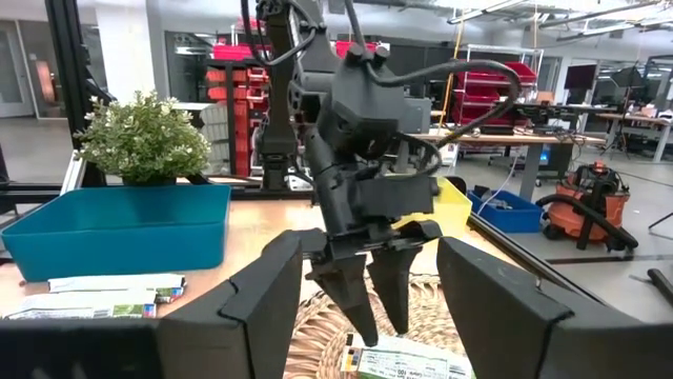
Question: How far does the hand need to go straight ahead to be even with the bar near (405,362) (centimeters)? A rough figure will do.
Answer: 11

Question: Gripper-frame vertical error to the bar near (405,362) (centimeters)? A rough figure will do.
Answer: down by 17

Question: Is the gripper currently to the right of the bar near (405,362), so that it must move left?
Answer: No.

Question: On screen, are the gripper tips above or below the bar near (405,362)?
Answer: Above.

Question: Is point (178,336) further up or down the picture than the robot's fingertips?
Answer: Down.

